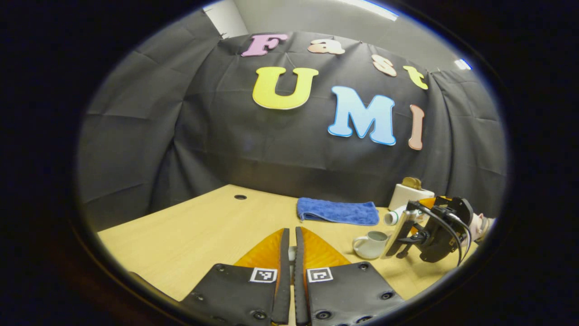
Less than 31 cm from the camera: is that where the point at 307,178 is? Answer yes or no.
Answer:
no
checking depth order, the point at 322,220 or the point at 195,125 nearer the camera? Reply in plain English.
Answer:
That would be the point at 322,220.
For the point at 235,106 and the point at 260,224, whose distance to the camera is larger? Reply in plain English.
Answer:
The point at 235,106 is the farther one.
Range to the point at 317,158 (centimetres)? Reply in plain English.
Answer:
The depth is 70.2 cm.
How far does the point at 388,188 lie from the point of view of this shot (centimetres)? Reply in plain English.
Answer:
The point at 388,188 sits about 67.0 cm away.
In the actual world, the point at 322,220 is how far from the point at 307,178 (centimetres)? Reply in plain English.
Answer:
About 27.2 cm apart.
